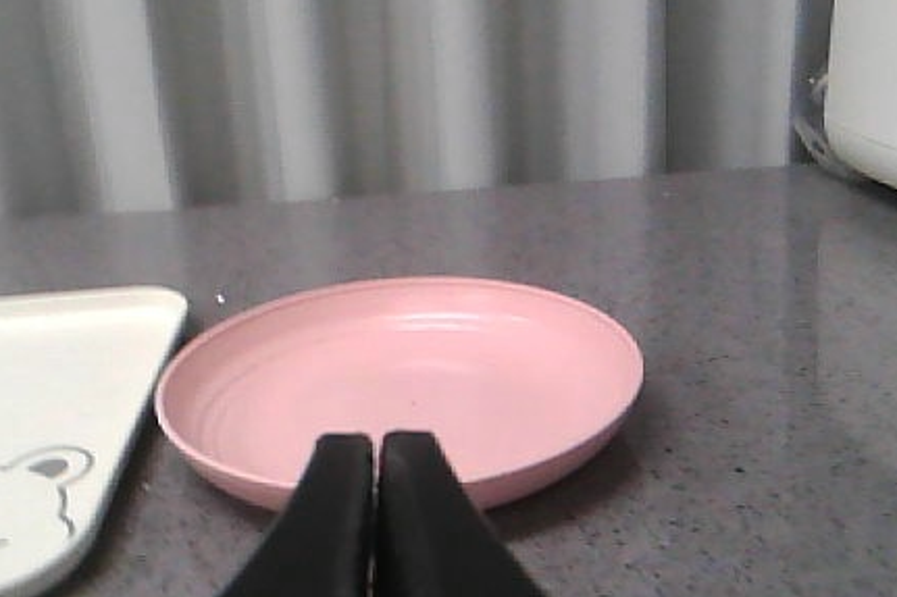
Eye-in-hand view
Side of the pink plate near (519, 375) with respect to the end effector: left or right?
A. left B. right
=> B.
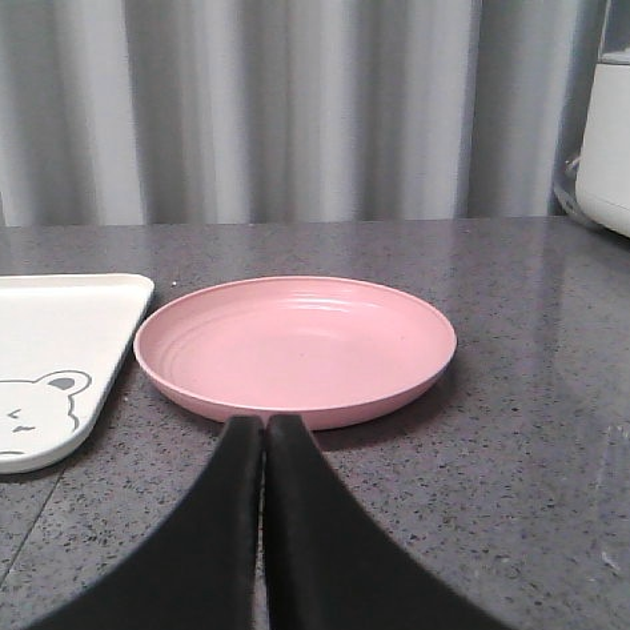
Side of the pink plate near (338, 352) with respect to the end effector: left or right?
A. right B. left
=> A.
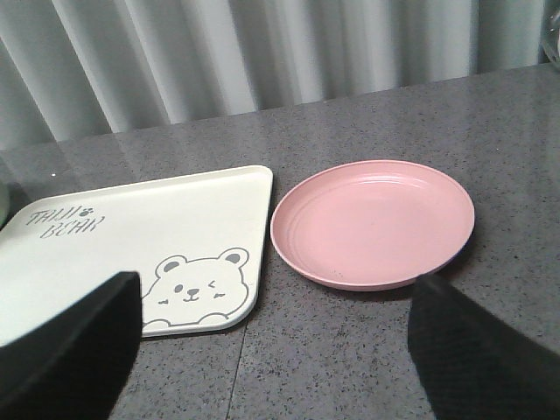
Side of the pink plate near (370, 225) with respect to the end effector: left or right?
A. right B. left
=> A.
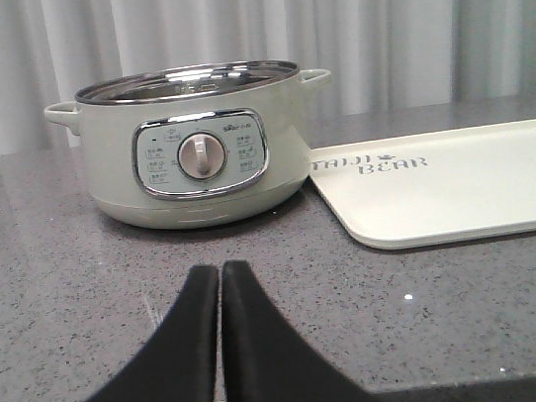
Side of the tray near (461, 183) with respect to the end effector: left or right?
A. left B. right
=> B.
